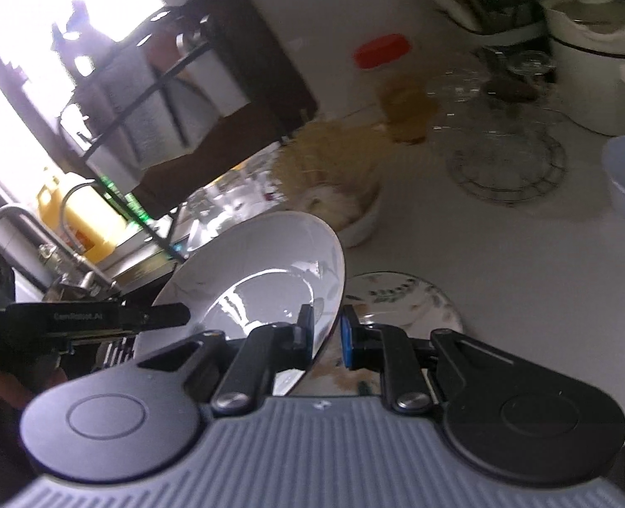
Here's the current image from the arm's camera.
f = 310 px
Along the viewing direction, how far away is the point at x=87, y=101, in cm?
31.8cm

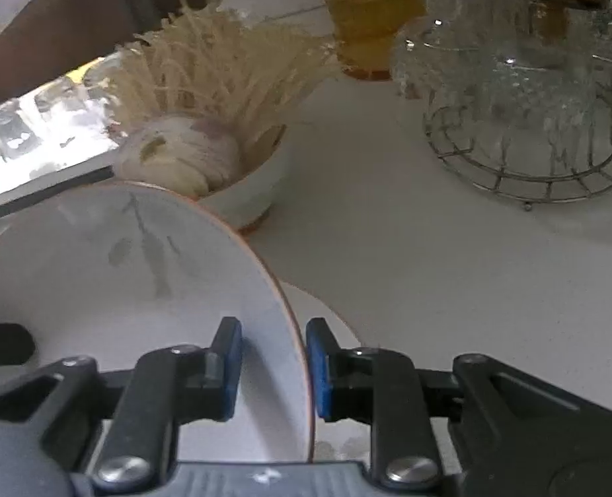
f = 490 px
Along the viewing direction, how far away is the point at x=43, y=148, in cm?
48.3cm

